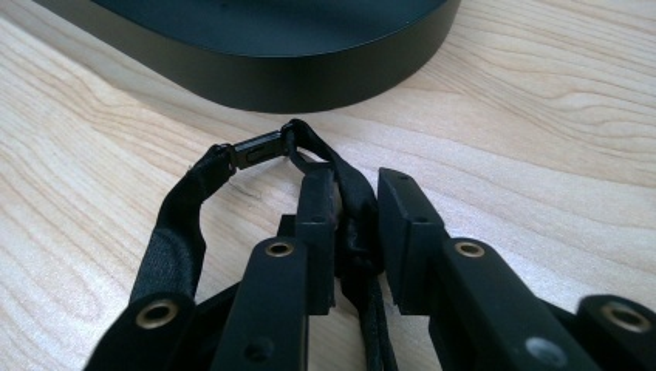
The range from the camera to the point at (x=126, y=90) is 14 centimetres.
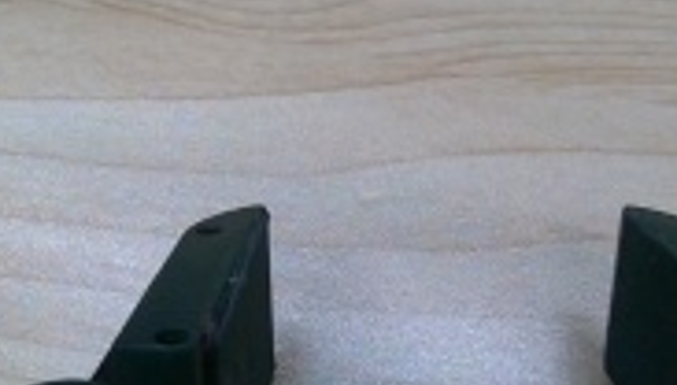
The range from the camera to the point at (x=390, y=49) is 14 centimetres.
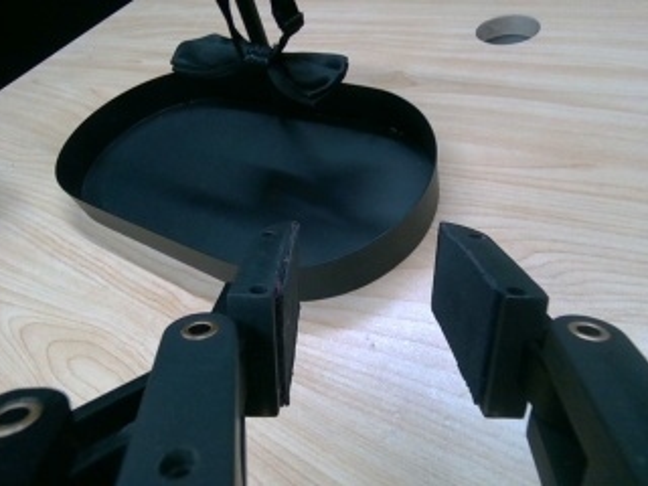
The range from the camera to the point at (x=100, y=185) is 35 centimetres.
